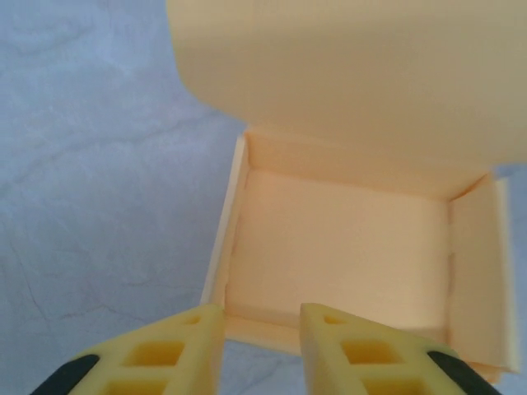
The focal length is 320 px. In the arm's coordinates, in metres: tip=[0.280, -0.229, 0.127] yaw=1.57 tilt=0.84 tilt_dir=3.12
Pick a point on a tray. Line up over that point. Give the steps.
Tray: pixel (338, 256)
Going straight down, the gripper lands at: (257, 326)
Offset right in the picture ≈ 0.052 m
Offset up in the picture ≈ 0.041 m
Picture right, in the arm's axes = (cos(yaw), sin(yaw)) = (cos(1.57), sin(1.57)) = (0.001, 1.000)
Picture up, in the arm's axes = (-sin(yaw), cos(yaw)) = (-1.000, 0.001)
Move = offset right * picture right + offset up * picture up = 0.052 * (0.001, 1.000) + 0.041 * (-1.000, 0.001) = (-0.041, 0.052) m
Goal = tip + move = (0.280, -0.229) + (-0.041, 0.052) = (0.239, -0.177) m
Distance to move = sqrt((-0.041)^2 + 0.052^2) = 0.066 m
Lined up to begin with (within 0.02 m)? 0.066 >= 0.02, so no
